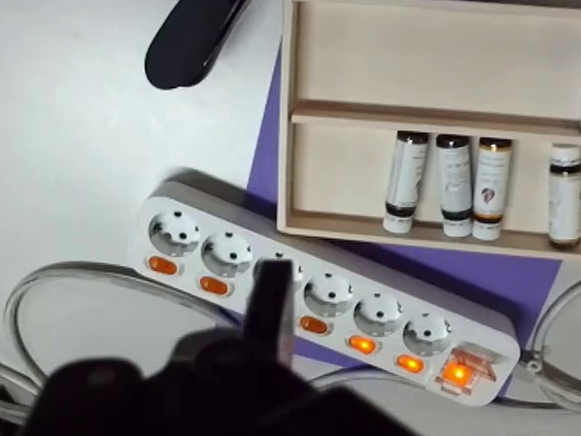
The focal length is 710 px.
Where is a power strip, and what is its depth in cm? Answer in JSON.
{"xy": [410, 329], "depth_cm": 57.3}
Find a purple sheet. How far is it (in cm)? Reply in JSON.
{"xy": [504, 284], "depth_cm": 57.9}
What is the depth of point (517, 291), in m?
0.58
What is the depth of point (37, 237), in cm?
58.5
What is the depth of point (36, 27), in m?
0.52
